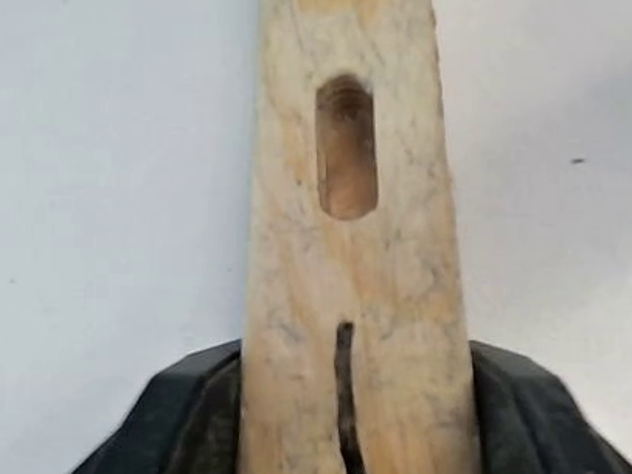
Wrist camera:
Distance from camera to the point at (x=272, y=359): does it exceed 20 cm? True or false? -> False
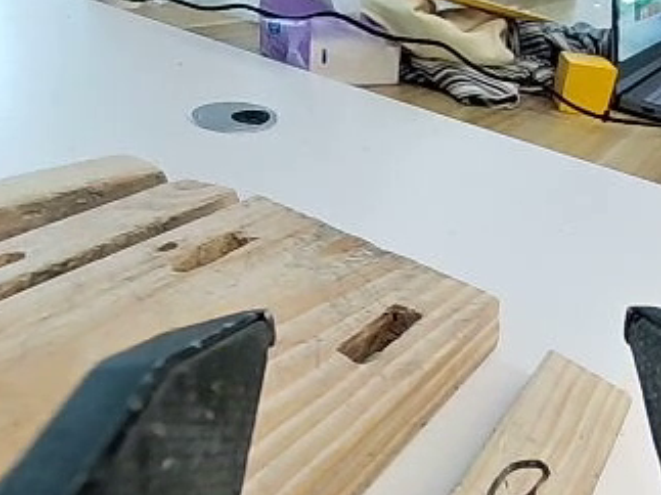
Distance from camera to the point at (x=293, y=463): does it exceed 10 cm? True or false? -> True
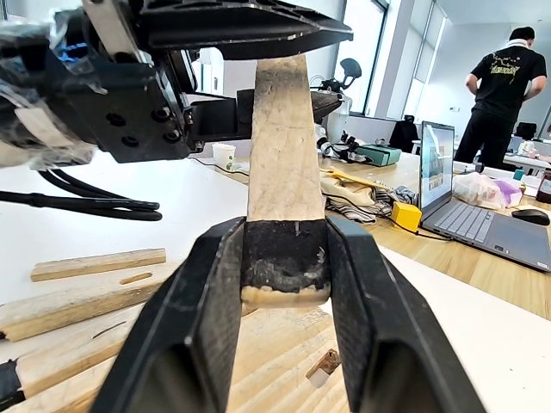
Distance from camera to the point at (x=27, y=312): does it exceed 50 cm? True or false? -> False
